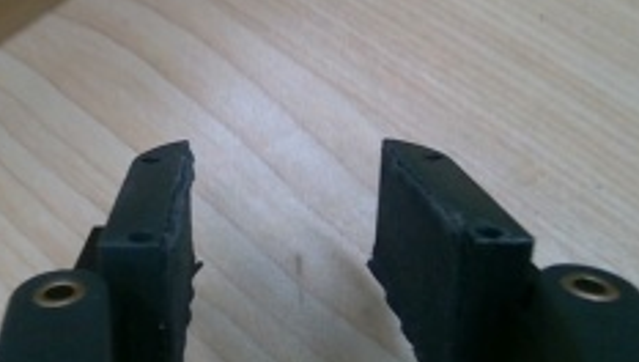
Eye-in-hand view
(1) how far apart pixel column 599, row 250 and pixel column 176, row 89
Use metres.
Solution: Roughly 0.095 meters.
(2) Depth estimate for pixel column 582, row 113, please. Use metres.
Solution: 0.143 meters, roughly.
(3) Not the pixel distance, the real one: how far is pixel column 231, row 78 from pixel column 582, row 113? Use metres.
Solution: Around 0.080 meters.
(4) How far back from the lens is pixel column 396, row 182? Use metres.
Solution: Looks like 0.088 meters.
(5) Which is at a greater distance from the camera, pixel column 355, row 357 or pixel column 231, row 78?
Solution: Pixel column 231, row 78, it's more distant.
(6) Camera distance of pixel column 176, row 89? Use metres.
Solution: Pixel column 176, row 89 sits about 0.135 meters away.
